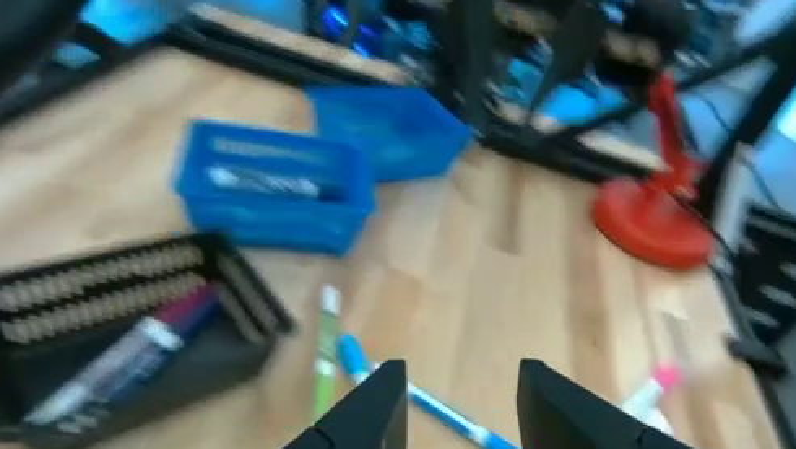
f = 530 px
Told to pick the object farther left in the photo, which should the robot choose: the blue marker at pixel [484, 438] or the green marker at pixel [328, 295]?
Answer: the green marker
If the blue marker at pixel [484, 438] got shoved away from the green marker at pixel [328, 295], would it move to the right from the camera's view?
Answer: yes
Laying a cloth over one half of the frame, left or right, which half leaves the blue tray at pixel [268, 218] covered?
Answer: left
